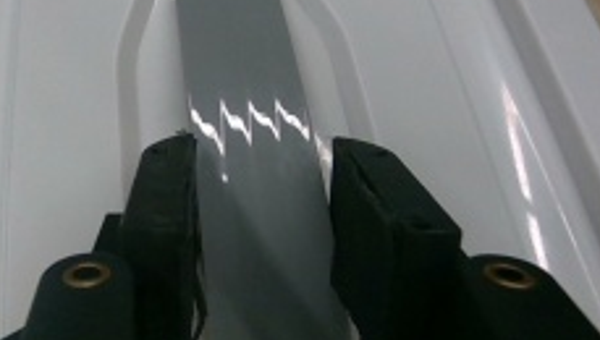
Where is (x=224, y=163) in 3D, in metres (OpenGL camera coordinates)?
(-0.013, 0.001, -0.099)

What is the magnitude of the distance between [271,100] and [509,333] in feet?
0.20

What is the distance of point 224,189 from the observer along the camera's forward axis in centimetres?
9.7

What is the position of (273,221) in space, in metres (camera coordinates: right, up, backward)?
(-0.005, -0.008, -0.096)

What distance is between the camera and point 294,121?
105mm

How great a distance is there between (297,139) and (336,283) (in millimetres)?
26

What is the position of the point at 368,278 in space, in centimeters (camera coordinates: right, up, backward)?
(0.9, -1.5, -8.1)

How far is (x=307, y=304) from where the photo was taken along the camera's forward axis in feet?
0.30

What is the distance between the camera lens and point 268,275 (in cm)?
9.2

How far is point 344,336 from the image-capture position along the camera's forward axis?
0.297 ft

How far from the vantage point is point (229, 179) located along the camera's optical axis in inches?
3.86

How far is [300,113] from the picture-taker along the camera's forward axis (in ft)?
0.35

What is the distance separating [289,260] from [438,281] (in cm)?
2.6

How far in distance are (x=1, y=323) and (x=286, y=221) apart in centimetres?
6.1

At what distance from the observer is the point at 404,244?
0.07 m

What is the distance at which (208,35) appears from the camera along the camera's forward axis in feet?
0.39
